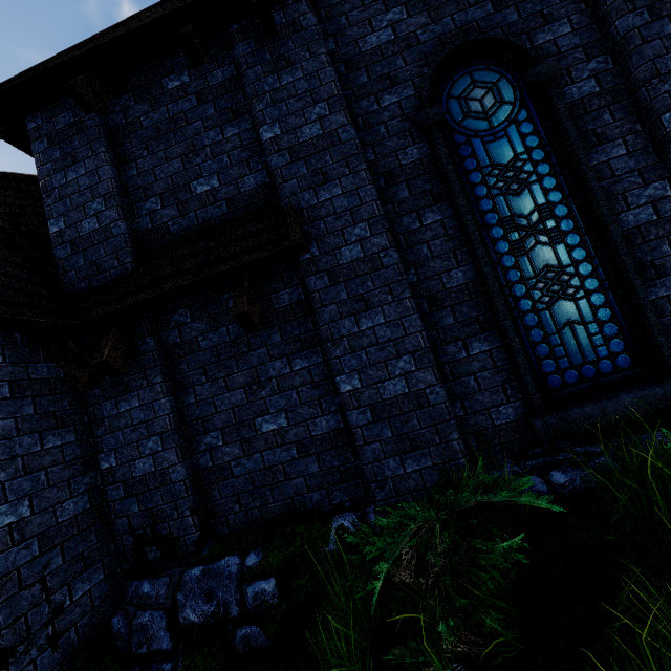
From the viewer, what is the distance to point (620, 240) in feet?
10.9

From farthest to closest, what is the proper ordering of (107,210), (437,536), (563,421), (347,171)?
1. (107,210)
2. (347,171)
3. (563,421)
4. (437,536)

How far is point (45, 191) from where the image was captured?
4.20 meters

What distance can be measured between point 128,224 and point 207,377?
2.13 metres

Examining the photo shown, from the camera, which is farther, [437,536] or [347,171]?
[347,171]

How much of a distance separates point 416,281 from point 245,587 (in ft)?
11.4

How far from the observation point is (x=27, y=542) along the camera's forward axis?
10.0ft

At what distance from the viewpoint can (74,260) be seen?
13.3 feet

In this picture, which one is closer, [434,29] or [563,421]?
[563,421]

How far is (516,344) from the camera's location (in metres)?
3.38

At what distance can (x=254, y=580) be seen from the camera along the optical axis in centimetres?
321

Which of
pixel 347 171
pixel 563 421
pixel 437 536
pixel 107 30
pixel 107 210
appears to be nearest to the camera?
pixel 437 536

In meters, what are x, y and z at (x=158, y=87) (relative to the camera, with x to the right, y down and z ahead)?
(-2.28, -3.20, 4.33)

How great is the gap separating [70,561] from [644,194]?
22.6 feet

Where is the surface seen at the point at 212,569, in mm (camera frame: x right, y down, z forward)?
(-1236, 2350, 3365)

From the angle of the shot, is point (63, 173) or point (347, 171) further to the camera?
point (63, 173)

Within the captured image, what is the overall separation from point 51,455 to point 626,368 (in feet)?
19.5

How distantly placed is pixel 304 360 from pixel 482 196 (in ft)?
8.75

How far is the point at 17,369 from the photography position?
3.43 m

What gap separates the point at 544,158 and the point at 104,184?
16.7ft

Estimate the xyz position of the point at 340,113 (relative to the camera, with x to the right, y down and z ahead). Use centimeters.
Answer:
(5, -247, 373)

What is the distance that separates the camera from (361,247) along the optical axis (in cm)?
358

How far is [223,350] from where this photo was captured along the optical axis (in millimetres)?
3924
